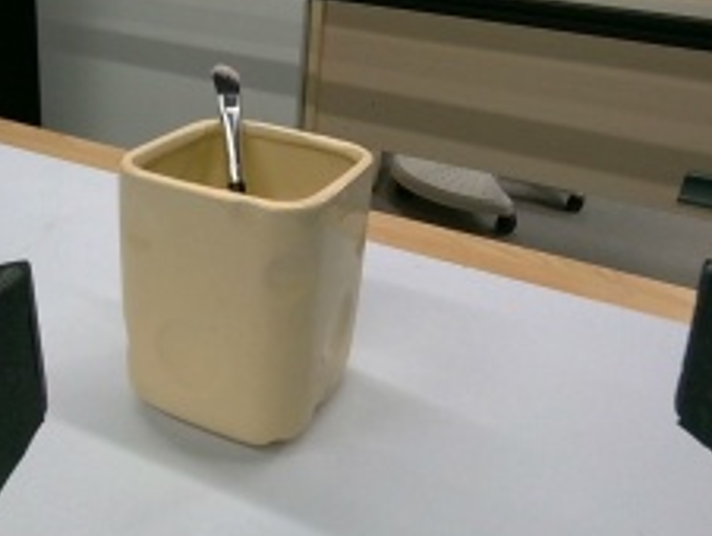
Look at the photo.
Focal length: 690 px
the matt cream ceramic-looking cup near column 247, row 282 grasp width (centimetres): 9.2
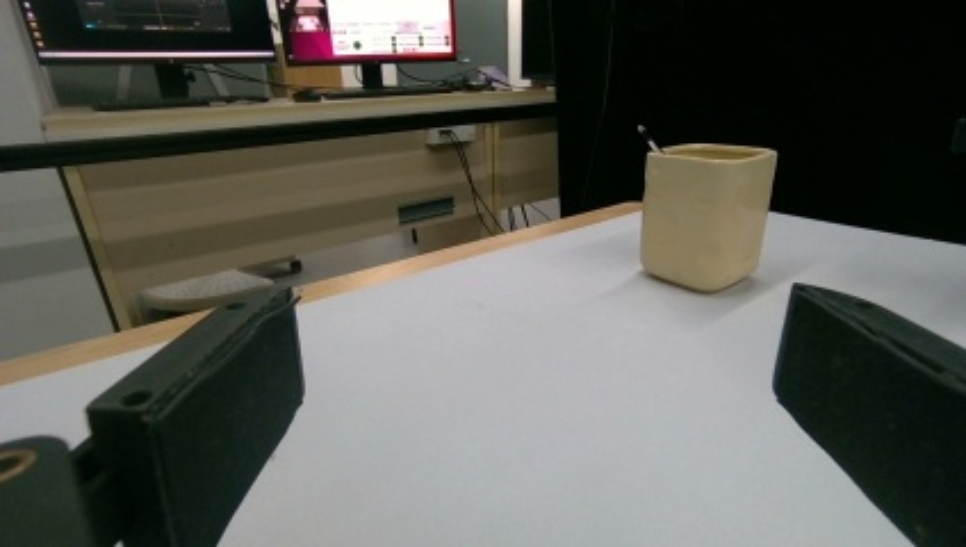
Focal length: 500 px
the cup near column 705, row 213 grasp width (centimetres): 9.8
